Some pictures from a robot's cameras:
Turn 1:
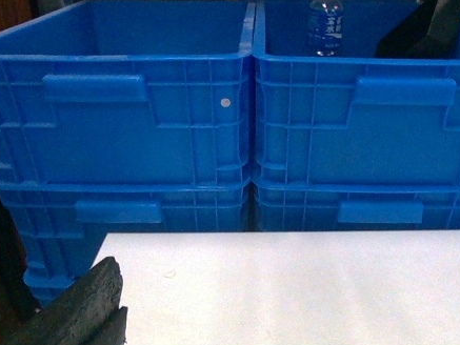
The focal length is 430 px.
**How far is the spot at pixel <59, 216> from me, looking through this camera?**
Roughly 53.9 centimetres.

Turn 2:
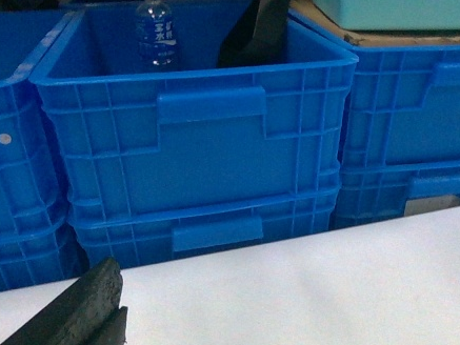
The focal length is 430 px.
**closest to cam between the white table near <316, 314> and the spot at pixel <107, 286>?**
The spot at pixel <107, 286>, I think.

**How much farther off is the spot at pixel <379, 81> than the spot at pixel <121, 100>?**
About 8.6 centimetres.

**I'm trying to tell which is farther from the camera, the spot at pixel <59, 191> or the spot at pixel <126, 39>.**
the spot at pixel <126, 39>

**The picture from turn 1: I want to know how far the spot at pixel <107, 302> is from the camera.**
Close to 9.0 centimetres.

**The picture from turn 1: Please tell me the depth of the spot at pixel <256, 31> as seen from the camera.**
The spot at pixel <256, 31> sits about 53.3 centimetres away.

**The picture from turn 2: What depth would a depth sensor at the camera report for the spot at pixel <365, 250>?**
Around 47.8 centimetres.

